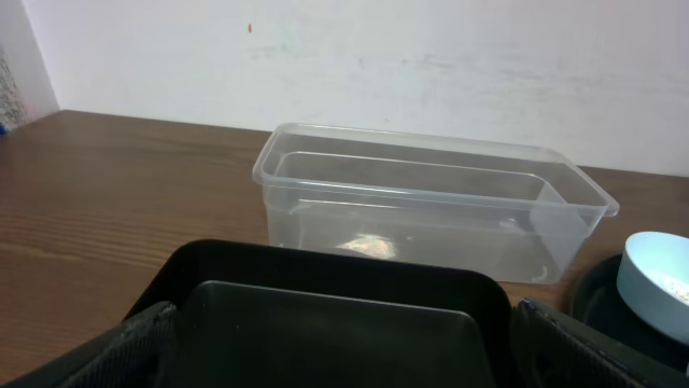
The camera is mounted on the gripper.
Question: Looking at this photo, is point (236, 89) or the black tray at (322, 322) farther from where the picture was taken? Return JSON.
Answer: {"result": "point (236, 89)"}

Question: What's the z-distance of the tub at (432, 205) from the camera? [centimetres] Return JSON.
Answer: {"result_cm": 29.3}

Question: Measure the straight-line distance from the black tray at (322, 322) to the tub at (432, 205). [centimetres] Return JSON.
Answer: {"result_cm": 13.2}

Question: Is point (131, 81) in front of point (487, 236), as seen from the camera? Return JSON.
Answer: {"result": false}

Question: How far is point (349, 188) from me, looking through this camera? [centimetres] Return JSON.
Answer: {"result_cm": 28.6}

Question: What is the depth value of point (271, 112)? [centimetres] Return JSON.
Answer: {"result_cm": 60.1}

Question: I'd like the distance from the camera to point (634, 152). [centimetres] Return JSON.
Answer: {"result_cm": 58.8}

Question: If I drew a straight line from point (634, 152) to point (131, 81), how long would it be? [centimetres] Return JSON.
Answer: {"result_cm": 86.6}

